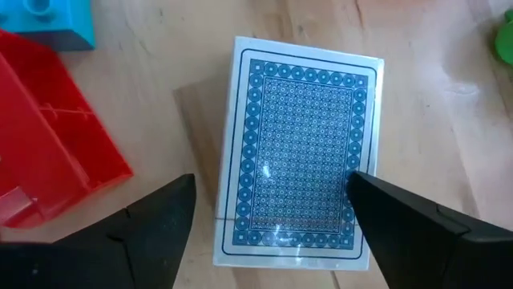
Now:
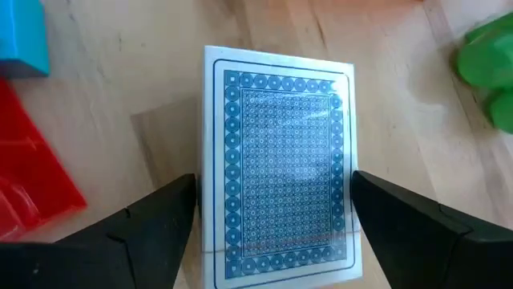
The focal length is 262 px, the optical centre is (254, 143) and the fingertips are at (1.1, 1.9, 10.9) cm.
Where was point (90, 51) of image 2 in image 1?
[133, 24]
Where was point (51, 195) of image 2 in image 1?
[101, 164]
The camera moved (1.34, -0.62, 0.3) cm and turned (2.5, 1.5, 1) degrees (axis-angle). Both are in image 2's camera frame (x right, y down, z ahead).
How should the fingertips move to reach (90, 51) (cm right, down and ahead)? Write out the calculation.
Match in image 1: (133, 24)
Lens distortion: small
With the camera's turn undone = (133, 24) rotated by (-2.5, -1.5, -1) degrees = (125, 38)
Parallax in x = 125 - 90 = 35 px
Pixels from centre = 125 - 254 = -129 px
Depth = (focal length * move right - pixels from centre * move ahead) / parallax = (262 * 1.34 - (-129) * 0.3) / 35 = (351.08 - (-38.7)) / 35 = 389.78 / 35 = 11.1 cm
Right of the camera = (x - centre x) * depth / focal length = (90 - 254) * 11.1 / 262 = -6.9 cm
Down from the camera = (y - centre y) * depth / focal length = (51 - 143) * 11.1 / 262 = -3.9 cm
From the fingertips = (right, down, depth) - fingertips = (-6.9, -3.9, 11.1) - (1.1, 1.9, 10.9) = (-8.0, -5.8, 0.2) cm
Between the fingers? no
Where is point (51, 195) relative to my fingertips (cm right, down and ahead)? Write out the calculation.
Match in image 1: (101, 164)
Lens distortion: small
With the camera's turn undone = (101, 164) rotated by (-2.5, -1.5, -1) degrees = (91, 179)
Parallax in x = 91 - 51 = 40 px
Pixels from centre = 91 - 254 = -163 px
Depth = (focal length * move right - pixels from centre * move ahead) / parallax = (262 * 1.34 - (-163) * 0.3) / 40 = (351.08 - (-48.9)) / 40 = 399.98 / 40 = 10.0 cm
Right of the camera ~ -7.9 cm
Down from the camera ~ 2.0 cm
From the fingertips = (right, down, depth) - fingertips = (-7.9, 2.0, 10.0) - (1.1, 1.9, 10.9) = (-9.0, 0.1, -0.9) cm
Between the fingers? no
